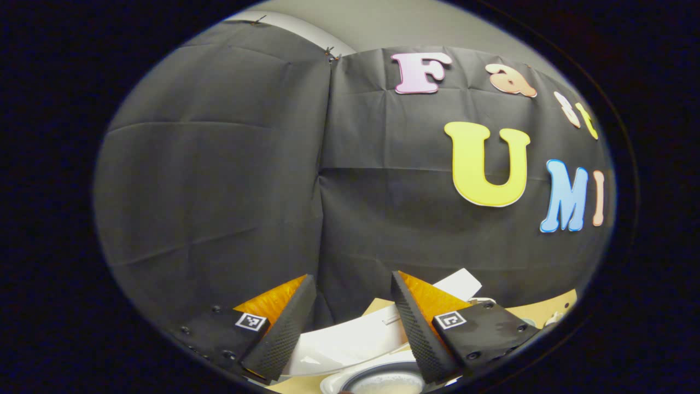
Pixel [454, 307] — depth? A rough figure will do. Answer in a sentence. Pixel [454, 307] is at a depth of 7 centimetres.
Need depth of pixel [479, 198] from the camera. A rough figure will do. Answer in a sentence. Pixel [479, 198] lies at roughly 48 centimetres from the camera.
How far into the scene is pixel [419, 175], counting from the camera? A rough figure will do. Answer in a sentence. The range from the camera to pixel [419, 175] is 60 centimetres.
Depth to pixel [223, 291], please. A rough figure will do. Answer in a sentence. The depth at pixel [223, 291] is 43 centimetres.
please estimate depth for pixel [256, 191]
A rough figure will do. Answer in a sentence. In camera coordinates, pixel [256, 191] has a depth of 58 centimetres.
